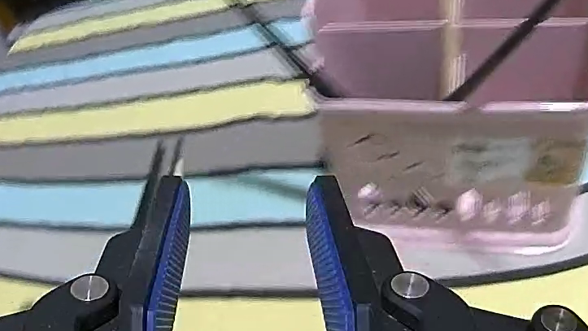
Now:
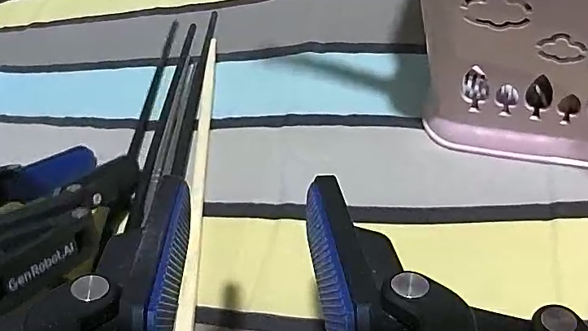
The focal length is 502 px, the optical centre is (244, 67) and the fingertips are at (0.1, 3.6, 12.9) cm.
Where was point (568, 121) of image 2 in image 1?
[445, 217]
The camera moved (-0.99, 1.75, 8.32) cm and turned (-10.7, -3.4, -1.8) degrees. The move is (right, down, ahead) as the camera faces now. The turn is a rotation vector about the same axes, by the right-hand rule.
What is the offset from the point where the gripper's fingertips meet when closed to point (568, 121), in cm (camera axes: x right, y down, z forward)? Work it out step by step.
In image 1: (445, 217)
Lens distortion: too large to triangulate
Depth ≈ 17.6 cm
Right of the camera ≈ 13.5 cm
Down from the camera ≈ 2.2 cm
Offset = (right, down, depth) - fingertips = (13.5, 2.2, 17.6) - (0.1, 3.6, 12.9) = (13.4, -1.4, 4.7) cm
Would closing now pinch that exact spot? no
